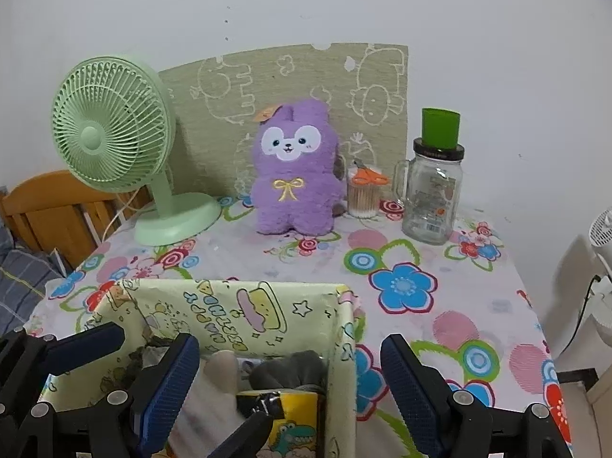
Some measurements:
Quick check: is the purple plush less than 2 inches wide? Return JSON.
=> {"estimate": false}
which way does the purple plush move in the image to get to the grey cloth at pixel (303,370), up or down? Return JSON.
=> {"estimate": "down"}
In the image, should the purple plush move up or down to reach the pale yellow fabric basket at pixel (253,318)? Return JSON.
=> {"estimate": "down"}
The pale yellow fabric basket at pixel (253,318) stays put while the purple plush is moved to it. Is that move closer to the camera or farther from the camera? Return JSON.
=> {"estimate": "closer"}
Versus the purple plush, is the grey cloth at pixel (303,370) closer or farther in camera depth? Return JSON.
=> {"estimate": "closer"}
